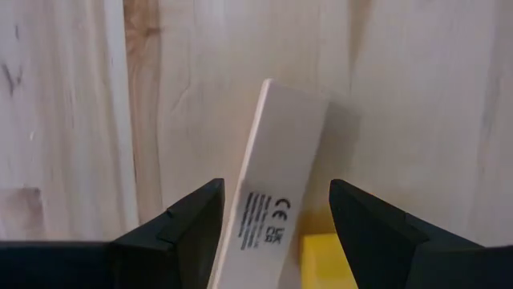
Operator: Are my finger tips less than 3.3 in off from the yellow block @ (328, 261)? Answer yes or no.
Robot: Yes
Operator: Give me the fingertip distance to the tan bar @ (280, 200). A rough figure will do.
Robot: 1 cm
